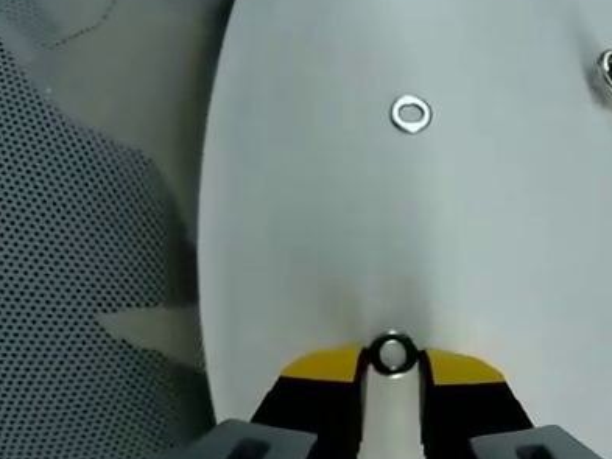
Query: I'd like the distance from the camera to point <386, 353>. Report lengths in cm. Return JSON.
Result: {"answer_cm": 11.9}
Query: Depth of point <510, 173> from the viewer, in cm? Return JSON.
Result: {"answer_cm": 12.0}
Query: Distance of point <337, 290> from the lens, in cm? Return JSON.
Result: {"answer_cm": 12.8}
